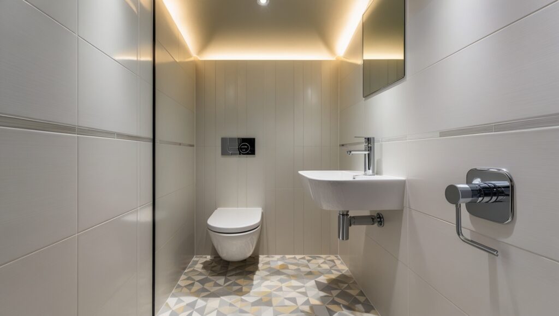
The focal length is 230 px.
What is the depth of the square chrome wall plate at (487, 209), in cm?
70.6
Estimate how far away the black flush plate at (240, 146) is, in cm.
222.9
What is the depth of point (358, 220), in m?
1.44
